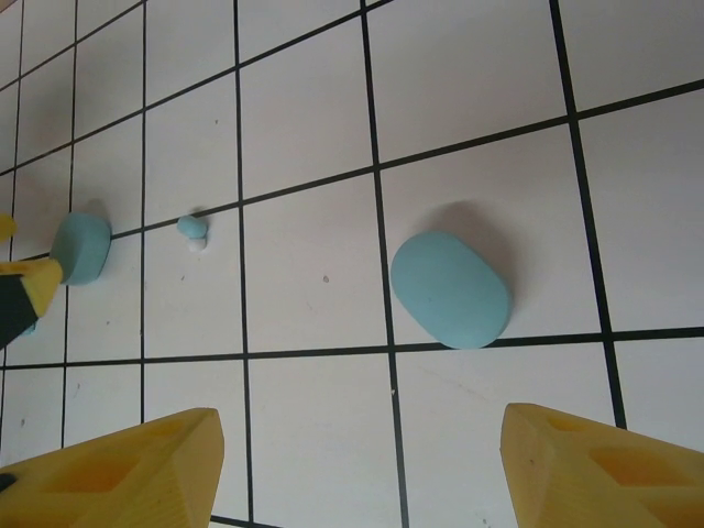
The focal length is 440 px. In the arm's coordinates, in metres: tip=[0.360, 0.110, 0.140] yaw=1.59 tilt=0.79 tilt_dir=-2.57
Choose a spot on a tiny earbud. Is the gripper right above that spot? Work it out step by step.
Tiny earbud: at (193, 228)
Spot straight below the gripper: (487, 383)
Offset right in the image ≈ -0.182 m
Offset up in the image ≈ 0.100 m
Image right, in the arm's axes = (cos(yaw), sin(yaw)) = (cos(1.59), sin(1.59)) = (-0.019, 1.000)
Image up, in the arm's axes = (-sin(yaw), cos(yaw)) = (-1.000, -0.019)
Move = offset right × image right + offset up × image up = -0.182 × (-0.019, 1.000) + 0.100 × (-1.000, -0.019) = (-0.097, -0.184) m
New position = tip + move = (0.360, 0.110) + (-0.097, -0.184) = (0.263, -0.074) m
Length of the move = √((-0.097)² + (-0.184)²) = 0.208 m
Lined up (within 0.02 m)? 0.208 ≥ 0.02, so no
